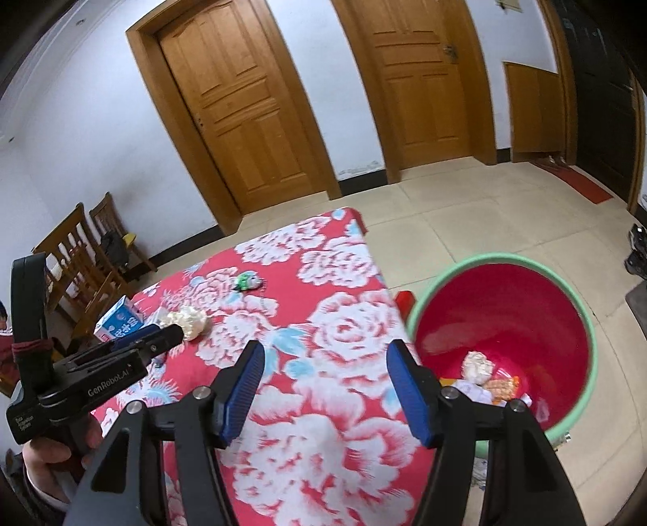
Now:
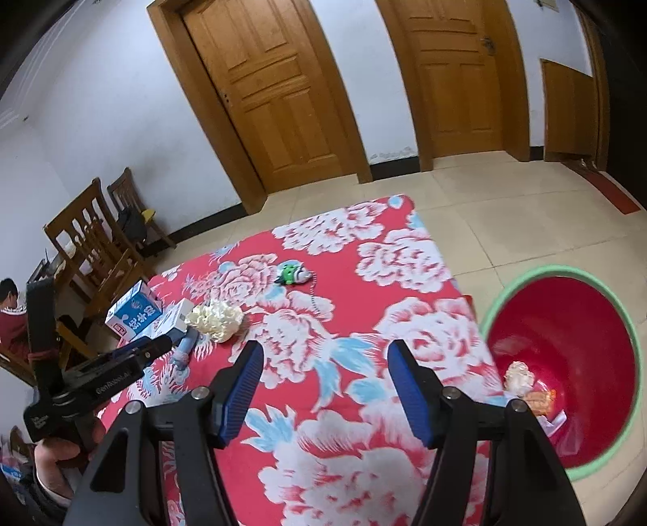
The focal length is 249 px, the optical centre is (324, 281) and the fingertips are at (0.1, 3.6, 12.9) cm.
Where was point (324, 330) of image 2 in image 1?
[269, 324]
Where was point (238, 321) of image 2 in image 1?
[202, 321]
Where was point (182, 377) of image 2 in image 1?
[160, 373]
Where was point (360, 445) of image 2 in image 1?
[292, 412]
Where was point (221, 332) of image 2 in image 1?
[189, 330]
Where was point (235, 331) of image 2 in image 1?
[201, 330]
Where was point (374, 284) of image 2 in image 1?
[311, 284]
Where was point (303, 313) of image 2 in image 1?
[254, 312]
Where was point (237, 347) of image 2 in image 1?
[203, 343]
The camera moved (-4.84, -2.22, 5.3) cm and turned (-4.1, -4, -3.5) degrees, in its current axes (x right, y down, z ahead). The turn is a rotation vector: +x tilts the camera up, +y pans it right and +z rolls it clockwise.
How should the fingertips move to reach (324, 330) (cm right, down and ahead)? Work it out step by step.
In image 1: (269, 324)
Lens distortion: small
With the camera's turn undone = (269, 324) rotated by (4.1, 4, 3.5) degrees = (285, 303)
Parallax in x = 285 − 324 = -39 px
Pixels from centre = 285 − 324 = -39 px
Depth = (focal length × move right − pixels from centre × move ahead) ÷ parallax = (249 × (-4.84) − (-39) × 5.3) ÷ (-39) = (-1205.16 − (-206.7)) ÷ (-39) = -998.46 ÷ (-39) = 25.6 cm
Right of the camera ≈ 0.1 cm
Down from the camera ≈ 5.2 cm
From the fingertips = (right, down, depth) − fingertips = (0.1, 5.2, 25.6) − (0.1, 3.6, 12.9) = (0.0, 1.6, 12.7) cm
Between the fingers? no
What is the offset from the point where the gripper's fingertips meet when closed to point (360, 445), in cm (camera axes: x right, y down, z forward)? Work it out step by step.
In image 1: (292, 412)
Lens distortion: too large to triangulate
Estimated depth ≈ 15.9 cm
Right of the camera ≈ 2.7 cm
Down from the camera ≈ 12.5 cm
From the fingertips = (right, down, depth) − fingertips = (2.7, 12.5, 15.9) − (0.1, 3.6, 12.9) = (2.6, 8.9, 3.0) cm
Between the fingers? no
